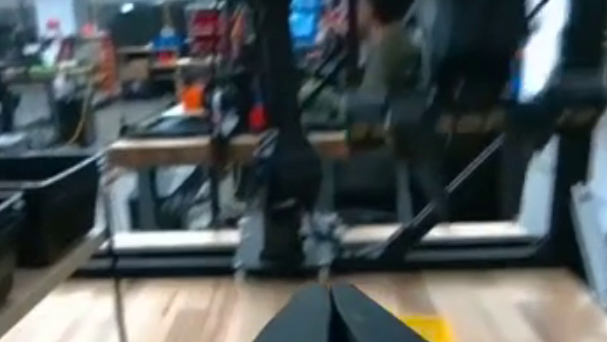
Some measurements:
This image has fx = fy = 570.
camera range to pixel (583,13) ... 26.8 inches
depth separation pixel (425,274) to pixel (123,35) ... 152.7 inches
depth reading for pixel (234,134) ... 71.9 inches
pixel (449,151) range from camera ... 17.1 inches
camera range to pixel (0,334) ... 13.5 inches
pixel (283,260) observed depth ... 29.4 inches
